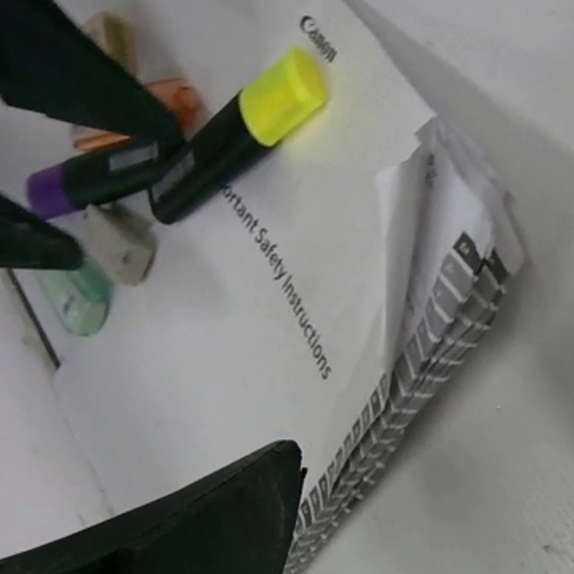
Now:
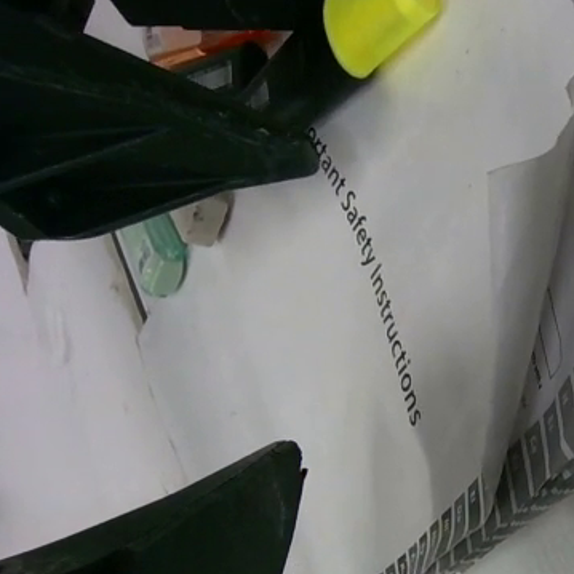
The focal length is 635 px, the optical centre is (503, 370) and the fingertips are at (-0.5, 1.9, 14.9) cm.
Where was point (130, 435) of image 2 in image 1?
[41, 473]
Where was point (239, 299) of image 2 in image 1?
[163, 326]
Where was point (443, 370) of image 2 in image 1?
[346, 333]
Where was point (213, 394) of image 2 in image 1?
[137, 411]
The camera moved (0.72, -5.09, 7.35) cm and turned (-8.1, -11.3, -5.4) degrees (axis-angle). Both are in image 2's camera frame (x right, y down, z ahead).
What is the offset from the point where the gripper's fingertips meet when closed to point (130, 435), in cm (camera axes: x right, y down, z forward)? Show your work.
Same point in image 1: (41, 473)
Lens distortion: small
Without the rotation = (41, 473) rotated by (8.1, 11.3, 5.4) degrees = (210, 343)
Shift in y = 343 − 435 = -92 px
Pixels from centre = 343 − 370 = -27 px
Depth = (focal length × move down − pixels from centre × move ahead) / shift = (635 × (-5.09) − (-27) × 7.35) / (-92) = (-3232.15 − (-198.45)) / (-92) = -3033.7 / (-92) = 33.0 cm
Right of the camera ≈ -19.7 cm
Down from the camera ≈ 3.4 cm
Offset = (right, down, depth) − fingertips = (-19.7, 3.4, 33.0) − (-0.5, 1.9, 14.9) = (-19.2, 1.5, 18.1) cm
Between the fingers? no
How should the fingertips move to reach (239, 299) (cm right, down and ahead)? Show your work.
Same point in image 1: (163, 326)
Lens distortion: small
Without the rotation = (163, 326) rotated by (8.1, 11.3, 5.4) degrees = (314, 217)
Shift in y = 217 − 299 = -82 px
Pixels from centre = 217 − 370 = -153 px
Depth = (focal length × move down − pixels from centre × move ahead) / shift = (635 × (-5.09) − (-153) × 7.35) / (-82) = (-3232.15 − (-1124.55)) / (-82) = -2107.6 / (-82) = 25.7 cm
Right of the camera = (x − centre x) × depth / focal length = (239 − 503) × 25.7 / 635 = -10.7 cm
Down from the camera = (y − centre y) × depth / focal length = (299 − 370) × 25.7 / 635 = -2.9 cm
Offset = (right, down, depth) − fingertips = (-10.7, -2.9, 25.7) − (-0.5, 1.9, 14.9) = (-10.2, -4.8, 10.8) cm
Between the fingers? no
